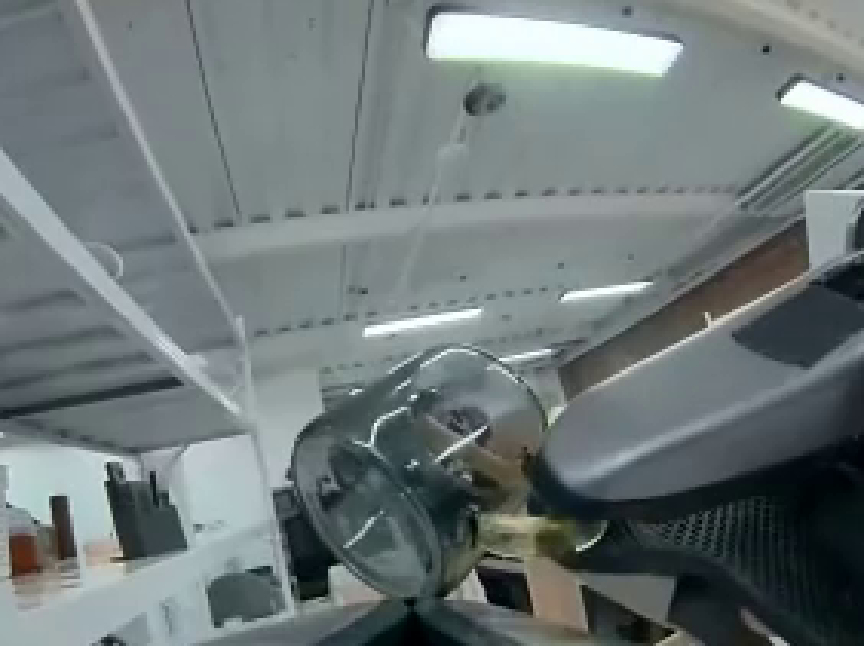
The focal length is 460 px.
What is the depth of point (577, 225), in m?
3.764
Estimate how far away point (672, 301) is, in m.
4.807
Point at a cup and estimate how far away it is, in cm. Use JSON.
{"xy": [409, 476], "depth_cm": 9.4}
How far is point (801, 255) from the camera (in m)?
3.652
